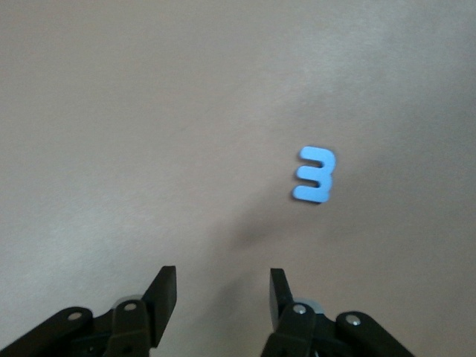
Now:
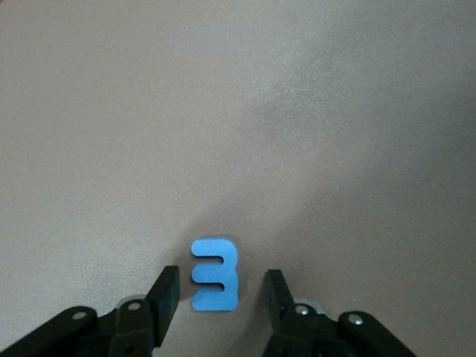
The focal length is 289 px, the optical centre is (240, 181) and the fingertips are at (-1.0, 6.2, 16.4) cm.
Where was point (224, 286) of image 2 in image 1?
[319, 184]
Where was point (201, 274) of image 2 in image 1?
[303, 173]
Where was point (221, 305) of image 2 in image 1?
[315, 197]
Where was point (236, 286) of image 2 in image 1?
[329, 186]
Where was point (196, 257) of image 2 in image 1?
[302, 160]
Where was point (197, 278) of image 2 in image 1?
[300, 175]
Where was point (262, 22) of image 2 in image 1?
out of view
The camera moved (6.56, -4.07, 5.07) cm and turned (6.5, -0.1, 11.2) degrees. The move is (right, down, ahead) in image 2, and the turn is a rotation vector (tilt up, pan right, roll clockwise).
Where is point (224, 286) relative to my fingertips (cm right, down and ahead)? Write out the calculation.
In image 1: (319, 184)
Lens distortion: small
Corrected for the turn = (319, 184) rotated by (-6.5, 0.1, -11.2) degrees = (322, 201)
Shift in x = 322 - 224 = 98 px
Pixels from centre = 322 - 240 = 82 px
Depth = (focal length * move right - pixels from centre * move ahead) / shift = (289 * 6.56 - 82 * 5.07) / 98 = (1895.84 - 415.74) / 98 = 1480.1 / 98 = 15.1 cm
Right of the camera = (x - centre x) * depth / focal length = (224 - 240) * 15.1 / 289 = -0.8 cm
Down from the camera = (y - centre y) * depth / focal length = (286 - 181) * 15.1 / 289 = 5.5 cm
Offset = (right, down, depth) - fingertips = (-0.8, 5.5, 15.1) - (-1.0, 6.2, 16.4) = (0.2, -0.7, -1.3) cm
Would the fingertips close on that exact spot? yes
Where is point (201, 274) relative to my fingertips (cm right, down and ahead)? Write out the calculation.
In image 1: (303, 173)
Lens distortion: small
Corrected for the turn = (303, 173) rotated by (-6.5, 0.1, -11.2) degrees = (304, 193)
Shift in x = 304 - 201 = 103 px
Pixels from centre = 304 - 240 = 64 px
Depth = (focal length * move right - pixels from centre * move ahead) / shift = (289 * 6.56 - 64 * 5.07) / 103 = (1895.84 - 324.48) / 103 = 1571.36 / 103 = 15.3 cm
Right of the camera = (x - centre x) * depth / focal length = (201 - 240) * 15.3 / 289 = -2.1 cm
Down from the camera = (y - centre y) * depth / focal length = (274 - 181) * 15.3 / 289 = 4.9 cm
Offset = (right, down, depth) - fingertips = (-2.1, 4.9, 15.3) - (-1.0, 6.2, 16.4) = (-1.1, -1.3, -1.1) cm
Would the fingertips close on that exact spot? maybe
